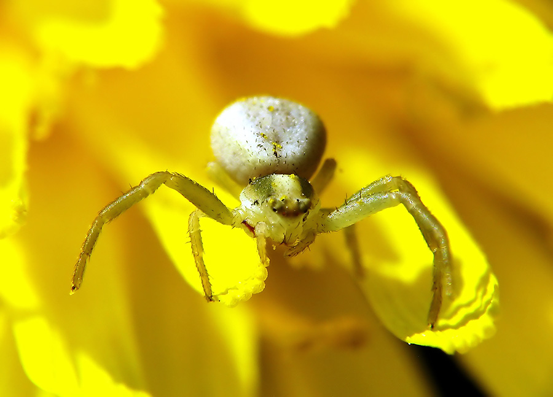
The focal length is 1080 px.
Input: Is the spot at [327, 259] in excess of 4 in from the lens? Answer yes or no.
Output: no
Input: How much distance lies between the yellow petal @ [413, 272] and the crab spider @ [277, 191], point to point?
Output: around 0.4 in
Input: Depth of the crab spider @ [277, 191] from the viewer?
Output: around 1.9 in
